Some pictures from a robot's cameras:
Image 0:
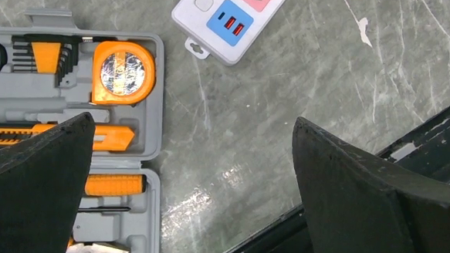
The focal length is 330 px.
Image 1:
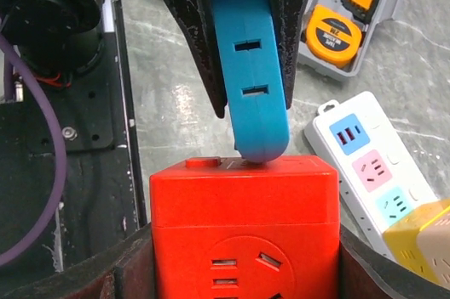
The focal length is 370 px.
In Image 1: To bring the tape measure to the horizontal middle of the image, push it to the left.
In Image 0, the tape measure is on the left.
